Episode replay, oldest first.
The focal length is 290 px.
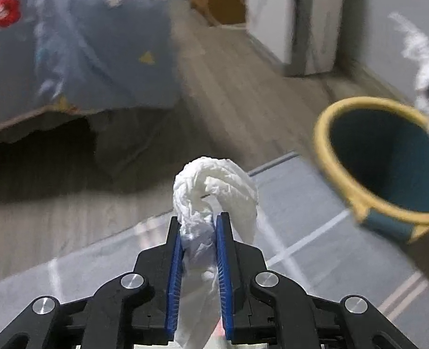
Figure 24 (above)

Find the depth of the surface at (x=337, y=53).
1.028 meters
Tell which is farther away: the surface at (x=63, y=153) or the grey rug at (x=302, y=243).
the surface at (x=63, y=153)
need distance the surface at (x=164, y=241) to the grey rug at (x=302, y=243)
0.154 meters
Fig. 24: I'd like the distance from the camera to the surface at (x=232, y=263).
0.087 meters
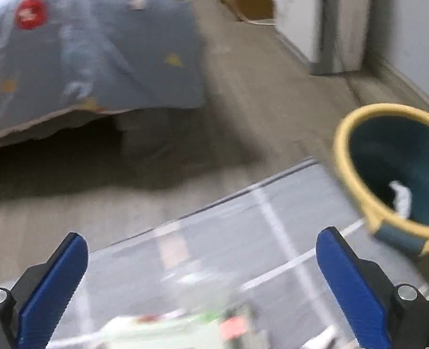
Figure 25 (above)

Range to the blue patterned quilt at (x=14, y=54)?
0.487 meters
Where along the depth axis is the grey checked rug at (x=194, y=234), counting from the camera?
0.345 meters
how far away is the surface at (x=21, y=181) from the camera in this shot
0.751 meters
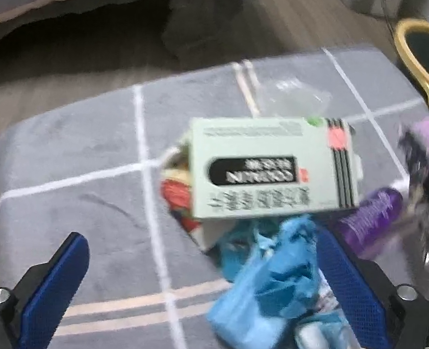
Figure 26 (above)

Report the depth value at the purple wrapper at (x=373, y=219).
0.196 meters
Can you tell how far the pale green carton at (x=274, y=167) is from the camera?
0.199 meters
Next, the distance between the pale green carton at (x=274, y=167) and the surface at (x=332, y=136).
0.057 meters
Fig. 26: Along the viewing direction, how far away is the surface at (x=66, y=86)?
0.631 meters
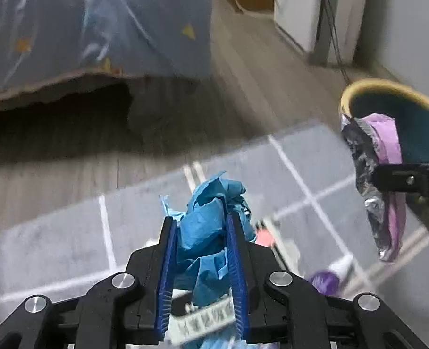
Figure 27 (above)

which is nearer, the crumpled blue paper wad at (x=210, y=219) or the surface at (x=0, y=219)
the crumpled blue paper wad at (x=210, y=219)
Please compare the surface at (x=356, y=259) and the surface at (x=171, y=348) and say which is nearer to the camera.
the surface at (x=171, y=348)
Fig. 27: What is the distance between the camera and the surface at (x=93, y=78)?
0.641 meters
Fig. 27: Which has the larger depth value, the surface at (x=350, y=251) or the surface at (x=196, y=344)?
the surface at (x=350, y=251)
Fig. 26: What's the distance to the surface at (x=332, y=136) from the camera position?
0.211 meters
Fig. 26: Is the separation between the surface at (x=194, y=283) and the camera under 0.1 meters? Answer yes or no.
no
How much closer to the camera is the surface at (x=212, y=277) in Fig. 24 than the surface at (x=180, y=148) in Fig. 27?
0.618 meters
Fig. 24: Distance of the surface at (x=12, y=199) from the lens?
0.645 meters
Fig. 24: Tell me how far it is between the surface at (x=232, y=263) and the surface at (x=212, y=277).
0.035 meters
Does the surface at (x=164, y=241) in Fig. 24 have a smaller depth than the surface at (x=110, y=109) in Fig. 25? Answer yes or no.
yes
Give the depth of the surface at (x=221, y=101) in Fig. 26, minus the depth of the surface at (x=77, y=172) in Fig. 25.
-0.460 meters
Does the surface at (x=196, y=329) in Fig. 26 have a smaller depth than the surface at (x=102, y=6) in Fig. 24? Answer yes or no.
yes
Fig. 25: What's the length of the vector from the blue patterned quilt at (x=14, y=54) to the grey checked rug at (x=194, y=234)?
0.547 meters
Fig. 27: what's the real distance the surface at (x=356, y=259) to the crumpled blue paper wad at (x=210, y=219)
0.247 meters
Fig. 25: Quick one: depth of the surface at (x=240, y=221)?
0.351 meters
